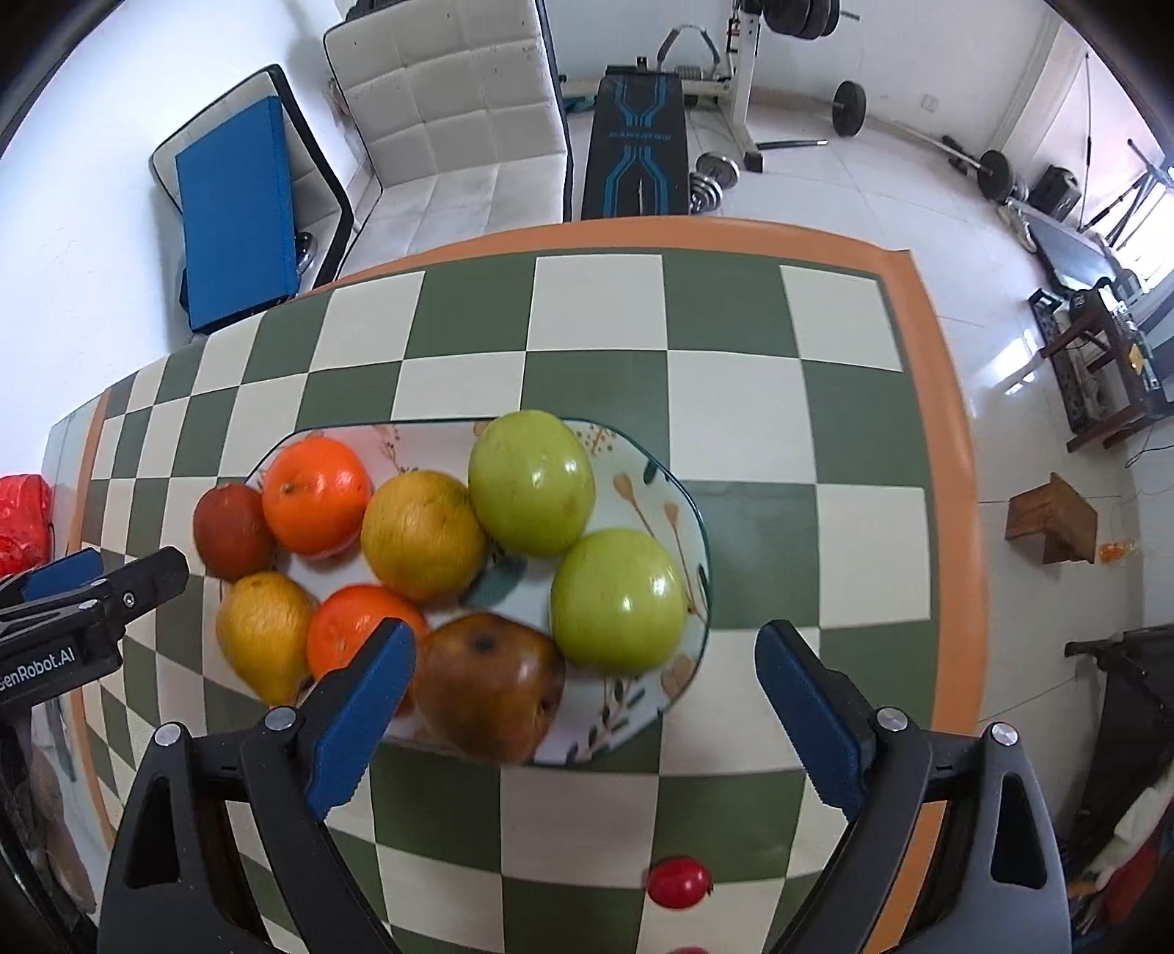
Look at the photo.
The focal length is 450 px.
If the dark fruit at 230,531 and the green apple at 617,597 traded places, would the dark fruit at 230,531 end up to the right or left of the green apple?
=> right
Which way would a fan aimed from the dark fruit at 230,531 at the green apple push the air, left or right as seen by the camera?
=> right
